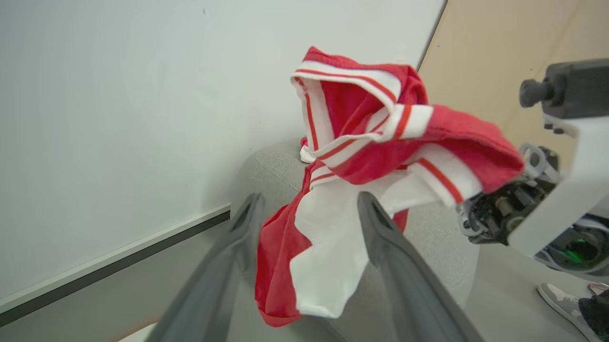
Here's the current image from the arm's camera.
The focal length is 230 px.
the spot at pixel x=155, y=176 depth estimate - 544 mm
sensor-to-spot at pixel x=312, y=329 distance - 590 mm
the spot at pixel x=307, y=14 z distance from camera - 655 mm
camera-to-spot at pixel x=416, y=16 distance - 1164 mm
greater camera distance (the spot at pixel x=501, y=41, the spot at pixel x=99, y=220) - The spot at pixel x=501, y=41
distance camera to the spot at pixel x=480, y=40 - 1084 mm
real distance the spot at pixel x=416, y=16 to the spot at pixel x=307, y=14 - 846 mm
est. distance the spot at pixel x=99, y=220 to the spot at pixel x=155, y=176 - 145 mm
